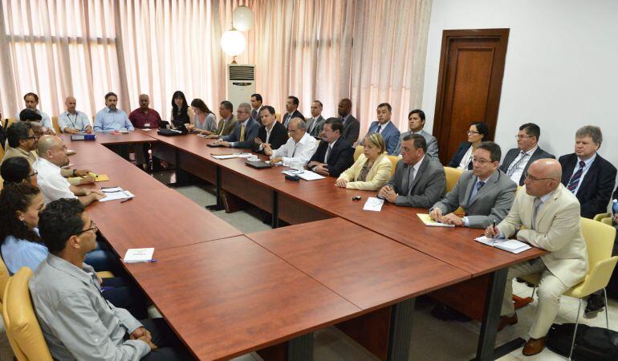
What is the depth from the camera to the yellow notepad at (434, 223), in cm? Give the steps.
Opposite edges: (417, 213), (452, 227)
Real size parallel to the image plane ≈ 27.2 cm
Apparent size = √((452 - 417)² + (227 - 213)²) = 38 px
Focal length ≈ 430 px
Depth = focal length · real size / apparent size = 430 · 27.2 / 38 = 307.8 cm
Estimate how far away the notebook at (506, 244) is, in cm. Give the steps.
Opposite edges: (480, 236), (526, 250)
Real size parallel to the image plane ≈ 31.6 cm
Apparent size = √((526 - 480)² + (250 - 236)²) = 48 px
Depth = focal length · real size / apparent size = 430 · 31.6 / 48 = 283.1 cm
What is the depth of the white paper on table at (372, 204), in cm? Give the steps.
Opposite edges: (363, 204), (383, 204)
Real size parallel to the image plane ≈ 16.2 cm
Apparent size = 383 - 363 = 20 px
Depth = focal length · real size / apparent size = 430 · 16.2 / 20 = 348.3 cm
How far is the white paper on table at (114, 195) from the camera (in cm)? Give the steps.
Opposite edges: (99, 199), (134, 196)
Real size parallel to the image plane ≈ 30.0 cm
Apparent size = √((134 - 99)² + (199 - 196)²) = 35 px
Depth = focal length · real size / apparent size = 430 · 30.0 / 35 = 368.6 cm
